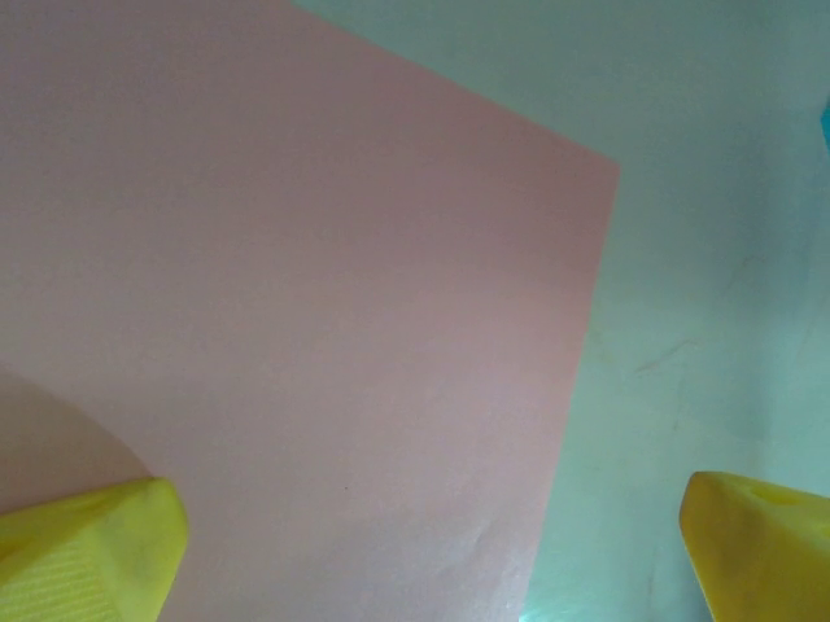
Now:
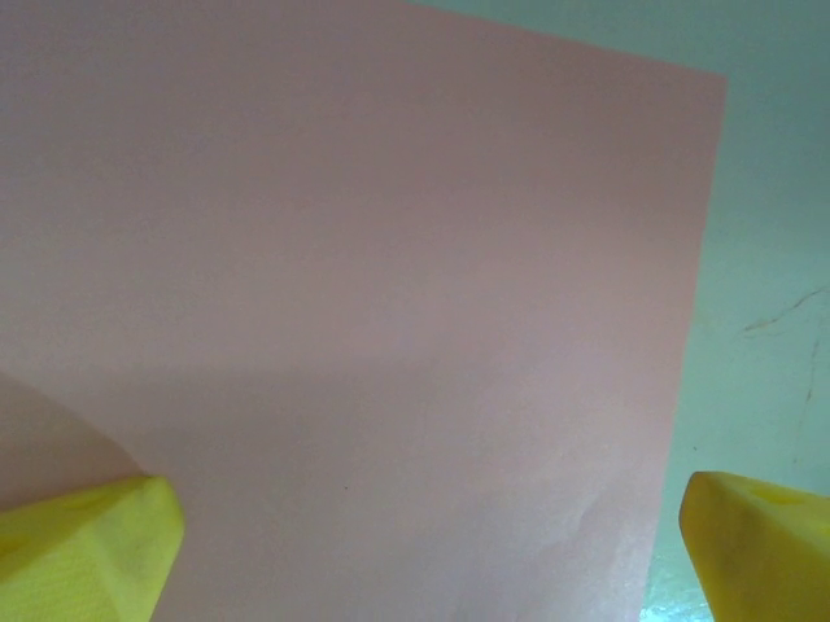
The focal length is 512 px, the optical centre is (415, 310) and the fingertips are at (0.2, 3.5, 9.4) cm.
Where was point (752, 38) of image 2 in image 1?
[643, 136]
